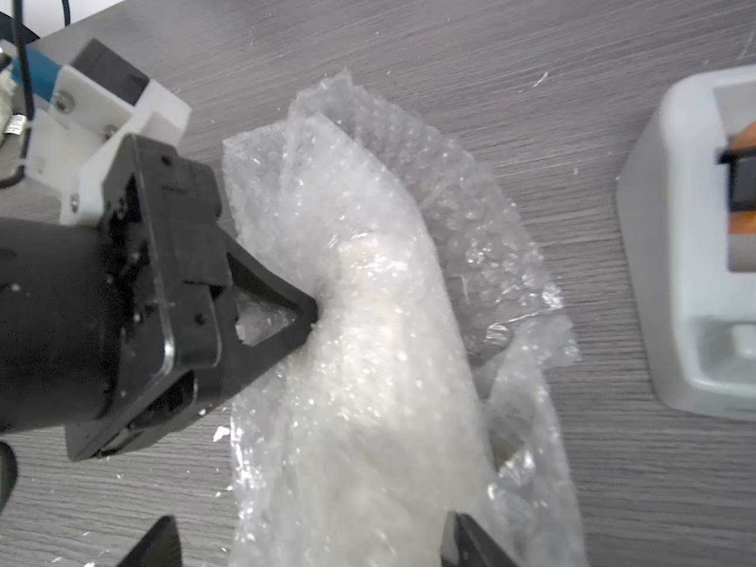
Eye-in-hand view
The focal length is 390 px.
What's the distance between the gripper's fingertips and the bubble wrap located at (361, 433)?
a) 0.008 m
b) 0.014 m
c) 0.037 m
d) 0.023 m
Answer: c
